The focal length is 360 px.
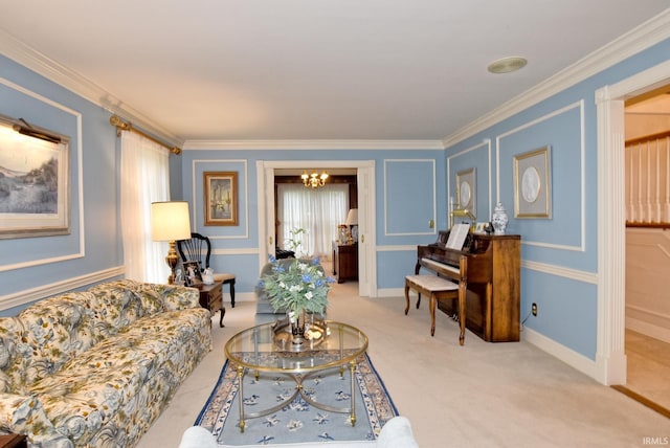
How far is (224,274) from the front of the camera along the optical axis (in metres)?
5.09

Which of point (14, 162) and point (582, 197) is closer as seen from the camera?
point (14, 162)

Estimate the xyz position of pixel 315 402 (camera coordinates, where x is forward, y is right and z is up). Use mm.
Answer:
(2455, -131, -1210)

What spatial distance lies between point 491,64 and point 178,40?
228 centimetres

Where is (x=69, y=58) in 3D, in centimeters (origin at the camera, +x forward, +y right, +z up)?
(261, -191, 120)

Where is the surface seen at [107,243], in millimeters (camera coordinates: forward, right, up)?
(3393, -2134, -181)

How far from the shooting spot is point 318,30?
7.44ft

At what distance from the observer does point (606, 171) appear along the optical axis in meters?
2.65

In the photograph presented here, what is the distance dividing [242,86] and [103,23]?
1189 mm

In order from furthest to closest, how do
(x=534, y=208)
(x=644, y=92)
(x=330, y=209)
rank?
(x=330, y=209) → (x=534, y=208) → (x=644, y=92)

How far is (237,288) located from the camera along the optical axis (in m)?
5.61

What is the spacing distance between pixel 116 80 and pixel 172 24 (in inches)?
47.6

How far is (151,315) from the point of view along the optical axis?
3125mm

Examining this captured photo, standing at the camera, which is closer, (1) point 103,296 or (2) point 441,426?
(2) point 441,426

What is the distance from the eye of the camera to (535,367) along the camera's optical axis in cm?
303

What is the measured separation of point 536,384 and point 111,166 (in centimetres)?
413

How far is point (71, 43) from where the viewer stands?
2395 millimetres

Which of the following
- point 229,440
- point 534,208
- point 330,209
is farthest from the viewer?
point 330,209

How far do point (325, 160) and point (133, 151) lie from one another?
105 inches

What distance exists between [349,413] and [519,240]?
2423 millimetres

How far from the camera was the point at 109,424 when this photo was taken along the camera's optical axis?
1.74m

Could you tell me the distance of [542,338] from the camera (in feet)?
11.3

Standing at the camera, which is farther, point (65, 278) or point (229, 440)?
point (65, 278)
